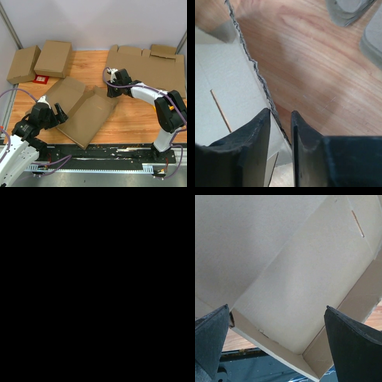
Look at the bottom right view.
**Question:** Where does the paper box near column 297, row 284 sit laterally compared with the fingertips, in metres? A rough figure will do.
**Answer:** About 0.03 metres right.

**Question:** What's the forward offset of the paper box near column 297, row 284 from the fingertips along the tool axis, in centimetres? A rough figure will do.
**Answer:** 10 centimetres along the approach axis.

